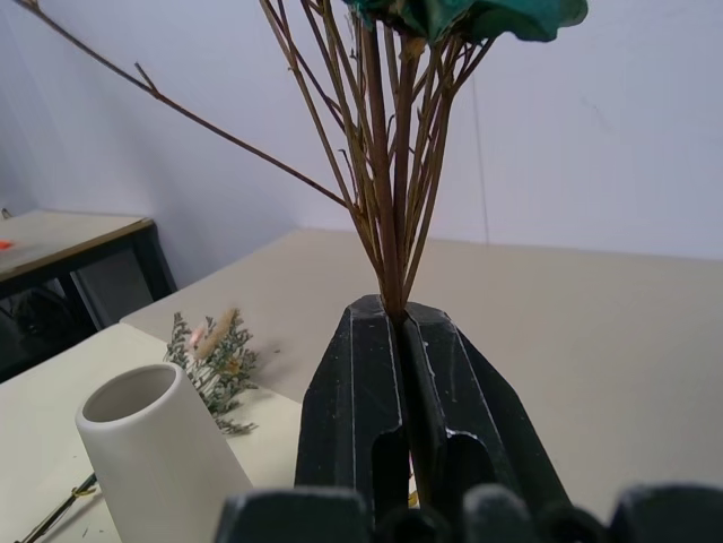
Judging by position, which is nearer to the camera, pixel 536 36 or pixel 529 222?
pixel 536 36

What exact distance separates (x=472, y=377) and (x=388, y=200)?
0.118ft

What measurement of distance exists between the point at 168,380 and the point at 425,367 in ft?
0.772

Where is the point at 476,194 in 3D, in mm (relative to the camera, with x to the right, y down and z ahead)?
(169, -106, 625)

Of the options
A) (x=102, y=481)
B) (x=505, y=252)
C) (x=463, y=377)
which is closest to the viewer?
(x=463, y=377)

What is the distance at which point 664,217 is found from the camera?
498mm

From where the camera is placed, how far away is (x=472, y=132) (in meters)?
0.592

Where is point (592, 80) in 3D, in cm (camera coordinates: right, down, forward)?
(26.1, -20.8, 48.7)

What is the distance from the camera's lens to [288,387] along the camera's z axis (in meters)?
0.457

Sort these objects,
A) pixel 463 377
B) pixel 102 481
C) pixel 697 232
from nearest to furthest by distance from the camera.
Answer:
pixel 463 377, pixel 102 481, pixel 697 232

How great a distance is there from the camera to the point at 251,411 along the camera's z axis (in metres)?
0.433

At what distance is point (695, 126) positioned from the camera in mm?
449

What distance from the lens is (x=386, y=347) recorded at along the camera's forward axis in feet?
0.234

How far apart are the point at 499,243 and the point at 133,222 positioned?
1.007 meters

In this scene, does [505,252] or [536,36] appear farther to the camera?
[505,252]

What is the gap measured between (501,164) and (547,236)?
0.373 ft

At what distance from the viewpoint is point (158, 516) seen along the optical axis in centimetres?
23.7

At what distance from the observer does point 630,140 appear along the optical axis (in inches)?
19.23

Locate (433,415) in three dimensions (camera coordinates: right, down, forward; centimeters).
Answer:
(1.1, 2.1, 6.3)

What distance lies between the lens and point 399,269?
8.8 cm

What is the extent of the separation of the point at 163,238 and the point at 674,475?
47.92 inches

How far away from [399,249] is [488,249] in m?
0.640
